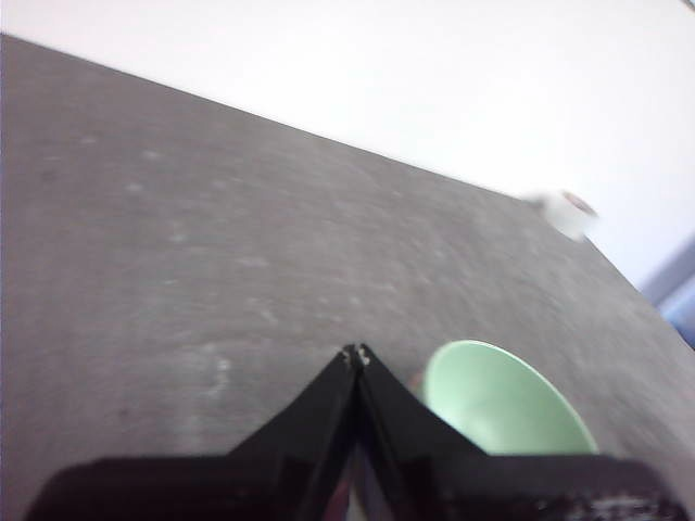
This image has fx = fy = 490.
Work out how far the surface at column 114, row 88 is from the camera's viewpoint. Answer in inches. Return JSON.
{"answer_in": 26.1}
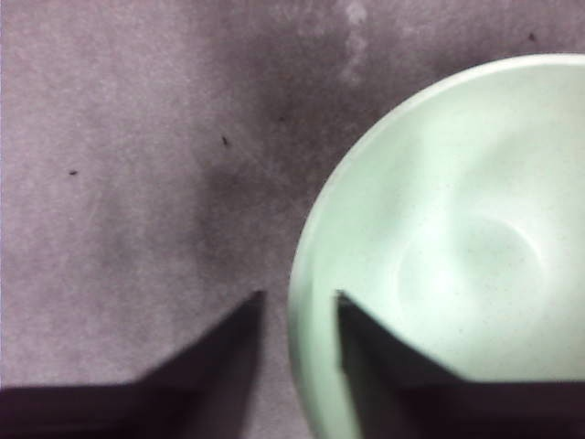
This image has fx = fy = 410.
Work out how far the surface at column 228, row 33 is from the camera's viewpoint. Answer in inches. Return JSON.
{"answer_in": 7.9}
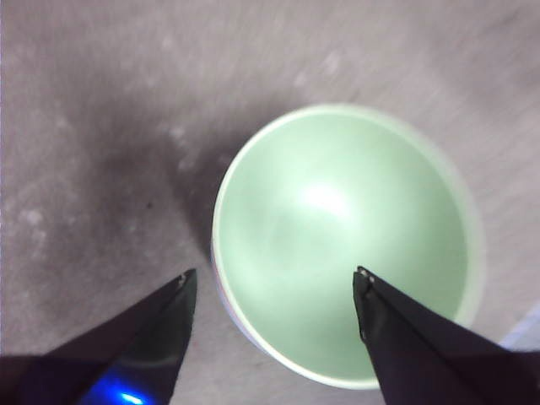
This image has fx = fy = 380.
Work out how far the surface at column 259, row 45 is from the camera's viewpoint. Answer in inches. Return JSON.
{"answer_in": 15.2}
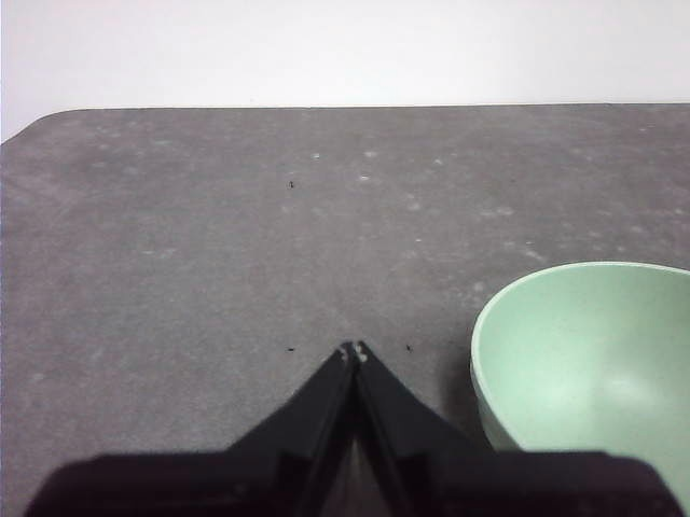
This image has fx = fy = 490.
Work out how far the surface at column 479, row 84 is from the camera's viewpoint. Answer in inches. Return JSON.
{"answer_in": 30.7}
